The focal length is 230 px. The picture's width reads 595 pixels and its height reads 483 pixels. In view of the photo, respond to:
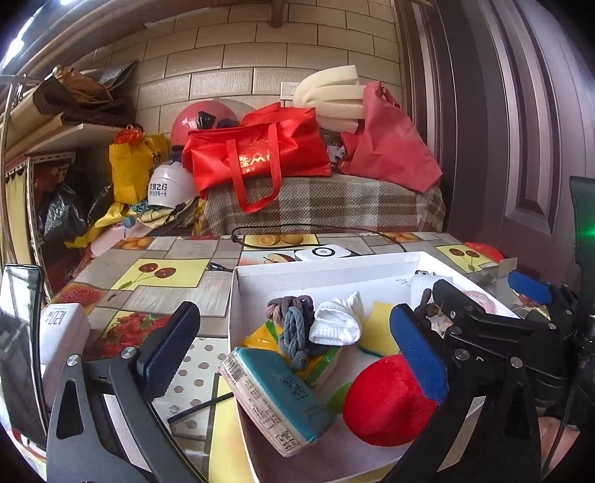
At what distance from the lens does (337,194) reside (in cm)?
60.8

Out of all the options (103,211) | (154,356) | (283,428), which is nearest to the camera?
(154,356)

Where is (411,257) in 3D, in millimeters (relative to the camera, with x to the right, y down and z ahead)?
(187, 23, 333)

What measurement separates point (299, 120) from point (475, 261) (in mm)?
552

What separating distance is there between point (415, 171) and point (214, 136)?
22.17 inches

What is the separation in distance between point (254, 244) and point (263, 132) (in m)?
0.31

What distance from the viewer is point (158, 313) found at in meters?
0.24

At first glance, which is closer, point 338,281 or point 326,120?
point 338,281

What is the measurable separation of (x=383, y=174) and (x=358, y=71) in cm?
59.1

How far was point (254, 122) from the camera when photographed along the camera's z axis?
0.57 m

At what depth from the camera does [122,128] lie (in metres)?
0.57

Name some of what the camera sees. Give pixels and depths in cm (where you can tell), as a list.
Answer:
- teal tissue pack (275, 398): 10.1 cm
- grey knotted rope (294, 334)
- white shallow box (327, 266): 30.2 cm
- red plush ball (387, 401)
- white folded cloth (337, 320): 16.1 cm
- white packet (63, 334)

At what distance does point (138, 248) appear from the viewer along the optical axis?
0.42 meters

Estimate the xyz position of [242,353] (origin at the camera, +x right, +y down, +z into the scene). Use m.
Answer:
(-0.031, 0.065, 0.120)

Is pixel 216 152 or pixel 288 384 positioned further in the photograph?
pixel 216 152

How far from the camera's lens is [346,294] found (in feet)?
0.96

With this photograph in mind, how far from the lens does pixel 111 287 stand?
0.913 ft

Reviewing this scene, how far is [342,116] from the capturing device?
63.2cm
